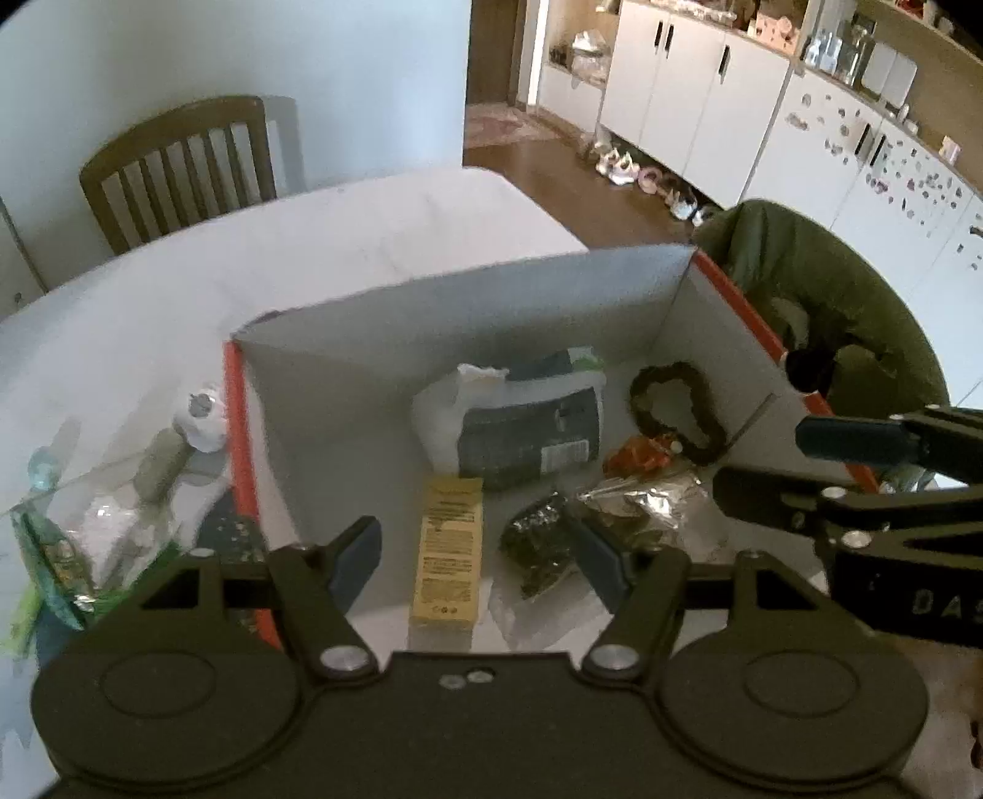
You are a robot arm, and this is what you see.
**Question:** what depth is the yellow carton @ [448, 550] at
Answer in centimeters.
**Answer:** Roughly 22.0 centimeters.

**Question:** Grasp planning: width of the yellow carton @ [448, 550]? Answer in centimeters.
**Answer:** I'd put it at 3.1 centimeters.

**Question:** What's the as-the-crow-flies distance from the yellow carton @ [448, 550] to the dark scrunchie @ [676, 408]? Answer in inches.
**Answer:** Best guess: 7.3 inches.

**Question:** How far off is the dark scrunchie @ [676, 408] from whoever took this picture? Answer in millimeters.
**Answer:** Close to 298 millimeters.

